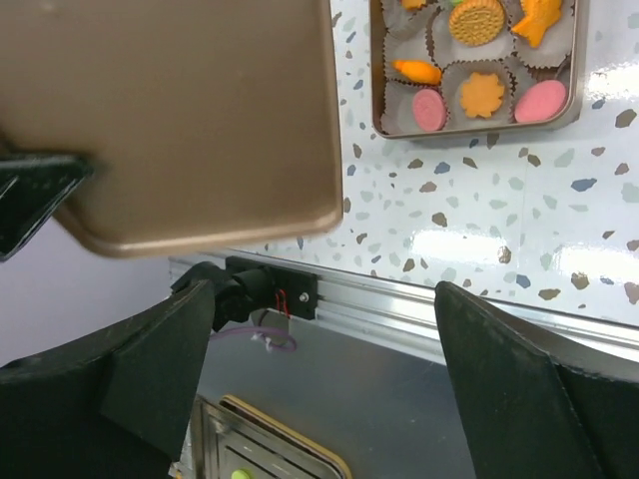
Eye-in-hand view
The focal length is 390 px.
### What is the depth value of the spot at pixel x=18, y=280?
Approximately 60.3 centimetres

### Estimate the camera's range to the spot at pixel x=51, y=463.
Approximately 6.6 centimetres

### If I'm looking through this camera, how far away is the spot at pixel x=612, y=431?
Approximately 5.8 centimetres

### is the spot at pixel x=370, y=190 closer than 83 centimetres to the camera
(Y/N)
Y

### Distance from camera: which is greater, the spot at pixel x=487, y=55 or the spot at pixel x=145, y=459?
The spot at pixel x=487, y=55

